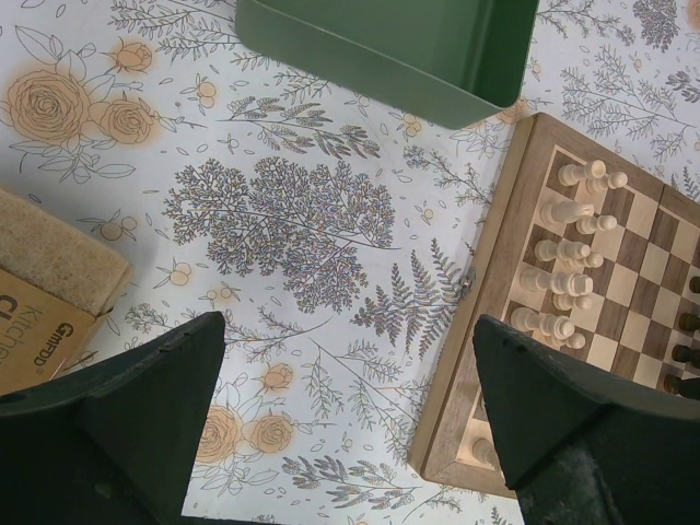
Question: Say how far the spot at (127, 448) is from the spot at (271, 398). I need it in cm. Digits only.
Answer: 20.6

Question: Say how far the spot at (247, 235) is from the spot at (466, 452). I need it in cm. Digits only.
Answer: 22.1

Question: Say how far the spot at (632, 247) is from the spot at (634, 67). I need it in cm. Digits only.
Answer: 17.0

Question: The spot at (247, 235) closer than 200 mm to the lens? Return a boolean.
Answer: false

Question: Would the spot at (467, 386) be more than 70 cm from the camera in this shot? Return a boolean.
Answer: false

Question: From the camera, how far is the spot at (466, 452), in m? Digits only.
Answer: 0.311

